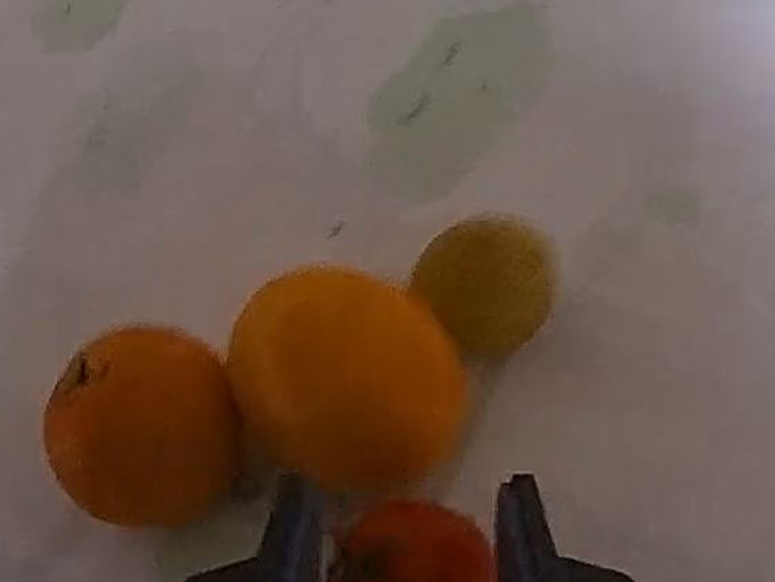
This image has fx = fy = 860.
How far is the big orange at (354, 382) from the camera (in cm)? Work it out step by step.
True span ~ 4.4 cm
Endpoints: (240, 314), (458, 444)
Span in pixels = sqrt((458 - 240)**2 + (444 - 314)**2) = 254 px
Depth = focal length * true span / span in pixels = 860 * 4.4 / 254 = 14.9 cm
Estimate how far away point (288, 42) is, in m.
0.24
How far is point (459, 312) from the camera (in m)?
0.16
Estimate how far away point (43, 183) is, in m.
0.23
